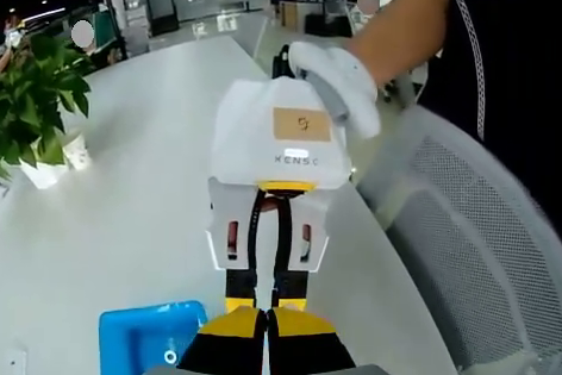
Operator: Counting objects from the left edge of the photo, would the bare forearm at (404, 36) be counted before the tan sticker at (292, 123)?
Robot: no
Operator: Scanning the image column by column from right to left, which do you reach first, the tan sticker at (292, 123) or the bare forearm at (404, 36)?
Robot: the bare forearm
